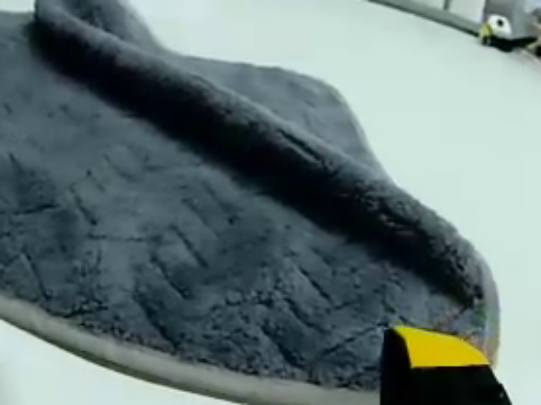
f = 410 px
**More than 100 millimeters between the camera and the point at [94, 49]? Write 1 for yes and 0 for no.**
1

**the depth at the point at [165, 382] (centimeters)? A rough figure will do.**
Approximately 12 centimeters.

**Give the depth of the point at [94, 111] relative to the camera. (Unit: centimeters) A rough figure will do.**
The depth is 22 centimeters.

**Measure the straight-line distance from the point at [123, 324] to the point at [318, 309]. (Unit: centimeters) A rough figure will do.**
That's roughly 7 centimeters.

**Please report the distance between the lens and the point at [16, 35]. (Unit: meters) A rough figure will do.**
That's 0.30 meters.

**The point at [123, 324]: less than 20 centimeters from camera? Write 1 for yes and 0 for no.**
1

